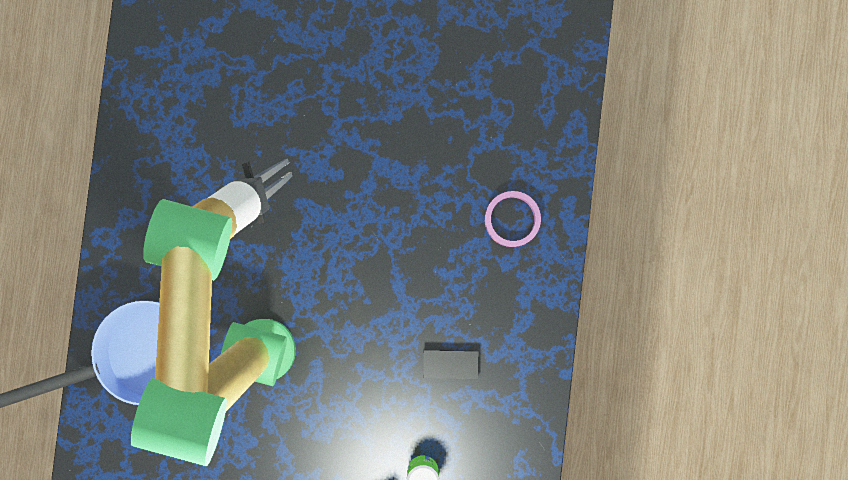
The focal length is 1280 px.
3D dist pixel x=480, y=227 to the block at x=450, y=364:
0.24 m.
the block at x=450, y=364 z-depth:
2.15 m.
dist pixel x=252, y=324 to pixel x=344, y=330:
0.16 m.
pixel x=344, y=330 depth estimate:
2.18 m.
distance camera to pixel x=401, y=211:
2.19 m.
